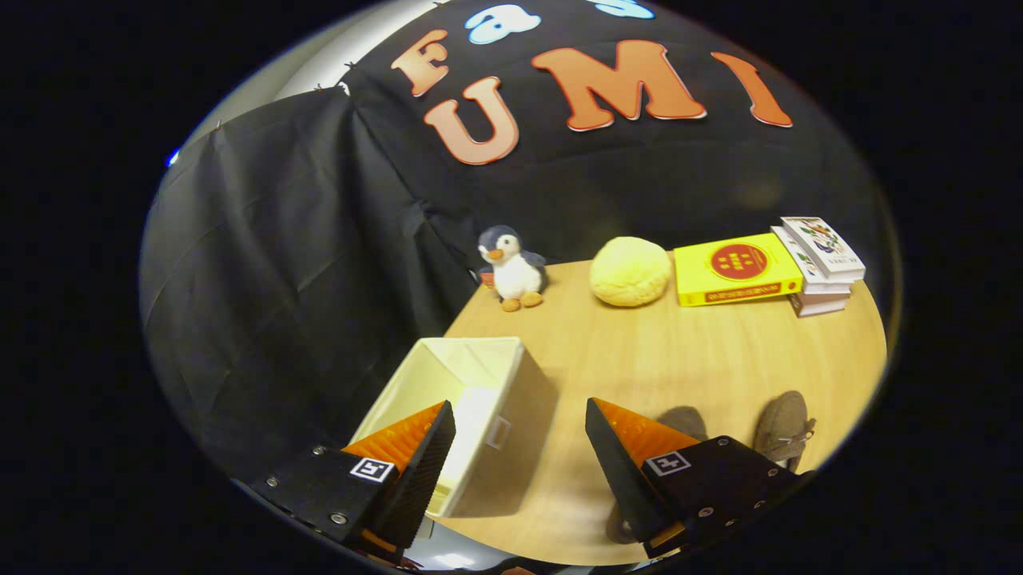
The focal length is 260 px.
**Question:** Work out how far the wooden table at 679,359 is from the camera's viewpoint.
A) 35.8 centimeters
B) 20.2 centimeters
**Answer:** A) 35.8 centimeters

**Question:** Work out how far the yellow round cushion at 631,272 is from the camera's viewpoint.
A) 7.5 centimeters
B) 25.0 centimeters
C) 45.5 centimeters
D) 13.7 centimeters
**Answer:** C) 45.5 centimeters

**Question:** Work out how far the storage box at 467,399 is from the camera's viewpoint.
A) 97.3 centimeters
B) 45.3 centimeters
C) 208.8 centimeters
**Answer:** B) 45.3 centimeters

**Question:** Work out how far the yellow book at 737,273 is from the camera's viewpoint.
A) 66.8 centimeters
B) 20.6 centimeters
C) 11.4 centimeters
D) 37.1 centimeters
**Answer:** D) 37.1 centimeters

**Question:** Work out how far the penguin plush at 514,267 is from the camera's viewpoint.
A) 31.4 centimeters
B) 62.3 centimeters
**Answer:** B) 62.3 centimeters

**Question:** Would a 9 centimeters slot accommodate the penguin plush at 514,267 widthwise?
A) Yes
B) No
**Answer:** B) No

